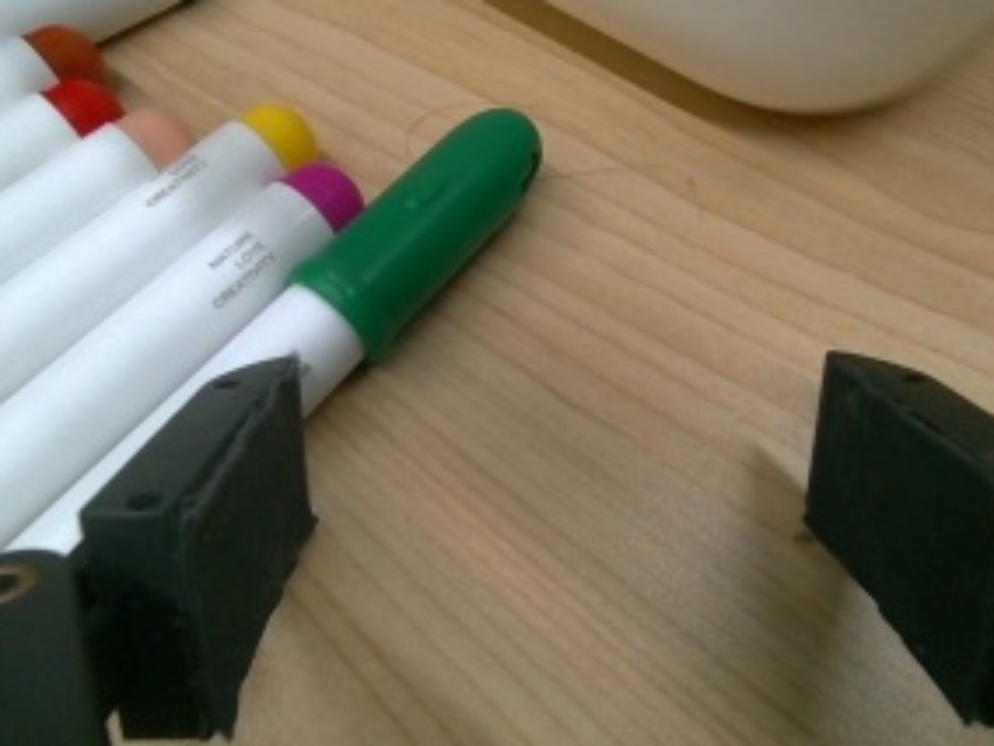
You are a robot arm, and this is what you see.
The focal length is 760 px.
the green cap near <449, 204> width, estimated: 1.6 cm
camera range to the green cap near <449, 204>: 11.3 cm
